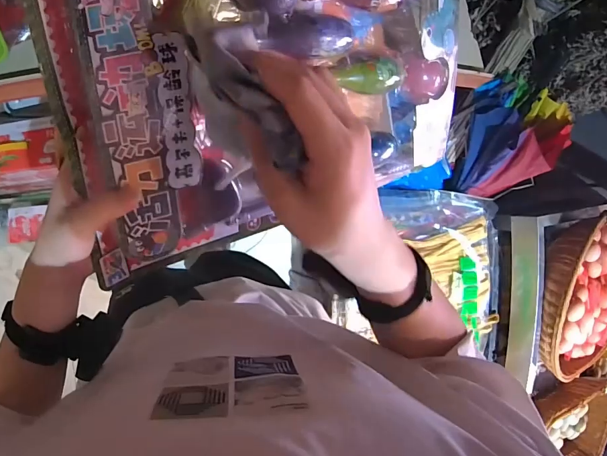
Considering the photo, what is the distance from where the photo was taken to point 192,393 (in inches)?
9.91

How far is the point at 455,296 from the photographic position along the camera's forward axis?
3.225 feet

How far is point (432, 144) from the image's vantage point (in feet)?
1.483

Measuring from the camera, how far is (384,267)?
28.2 cm

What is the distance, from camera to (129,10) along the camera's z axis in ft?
0.719

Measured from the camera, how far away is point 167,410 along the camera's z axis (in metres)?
0.225

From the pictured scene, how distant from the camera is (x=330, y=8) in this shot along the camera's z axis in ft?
1.135

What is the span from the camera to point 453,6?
1.234 feet

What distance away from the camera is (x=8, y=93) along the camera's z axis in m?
0.360
